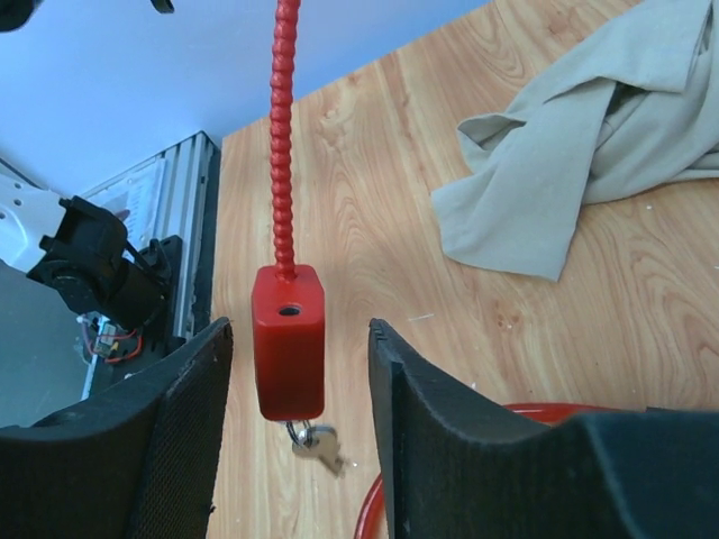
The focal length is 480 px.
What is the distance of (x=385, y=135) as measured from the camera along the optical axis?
0.54 m

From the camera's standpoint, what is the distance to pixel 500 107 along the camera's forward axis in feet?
1.60

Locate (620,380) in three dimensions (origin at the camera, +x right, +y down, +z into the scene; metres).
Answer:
(0.163, 0.069, 0.316)

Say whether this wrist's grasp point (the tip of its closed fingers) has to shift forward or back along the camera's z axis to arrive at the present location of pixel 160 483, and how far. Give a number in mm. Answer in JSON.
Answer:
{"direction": "back", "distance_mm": 69}

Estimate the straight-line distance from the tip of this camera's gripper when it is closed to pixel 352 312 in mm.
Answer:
279

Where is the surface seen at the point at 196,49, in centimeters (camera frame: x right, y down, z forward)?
(-21.6, -29.0, 61.9)

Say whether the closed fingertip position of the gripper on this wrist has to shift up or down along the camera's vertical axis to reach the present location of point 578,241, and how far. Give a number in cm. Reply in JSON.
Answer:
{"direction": "up", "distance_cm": 4.0}

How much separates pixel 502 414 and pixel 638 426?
0.152 feet

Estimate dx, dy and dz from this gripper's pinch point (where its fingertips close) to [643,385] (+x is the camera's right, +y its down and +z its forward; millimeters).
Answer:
(191, 53, 161)

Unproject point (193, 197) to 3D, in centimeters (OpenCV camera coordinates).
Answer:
(-22.2, -9.7, 63.1)

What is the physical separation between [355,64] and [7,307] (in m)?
0.62

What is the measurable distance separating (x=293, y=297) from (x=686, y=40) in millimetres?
391

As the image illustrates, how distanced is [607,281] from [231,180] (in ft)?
1.47

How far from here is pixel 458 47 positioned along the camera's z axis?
0.57 m

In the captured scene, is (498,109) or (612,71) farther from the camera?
(498,109)

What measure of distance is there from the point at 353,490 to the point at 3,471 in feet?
1.08

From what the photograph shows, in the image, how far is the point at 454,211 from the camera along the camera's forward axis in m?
0.42

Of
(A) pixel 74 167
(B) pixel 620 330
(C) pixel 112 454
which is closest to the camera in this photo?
(C) pixel 112 454

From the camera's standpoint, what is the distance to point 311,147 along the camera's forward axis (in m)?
0.58

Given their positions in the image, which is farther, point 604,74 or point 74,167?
point 74,167

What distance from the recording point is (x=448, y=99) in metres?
0.53

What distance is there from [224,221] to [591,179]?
39.3 centimetres

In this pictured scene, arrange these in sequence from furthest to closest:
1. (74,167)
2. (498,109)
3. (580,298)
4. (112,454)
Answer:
(74,167)
(498,109)
(580,298)
(112,454)

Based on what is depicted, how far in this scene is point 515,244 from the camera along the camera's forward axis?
38.5cm

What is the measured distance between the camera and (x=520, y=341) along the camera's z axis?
0.35 m

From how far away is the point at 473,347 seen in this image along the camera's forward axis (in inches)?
14.41
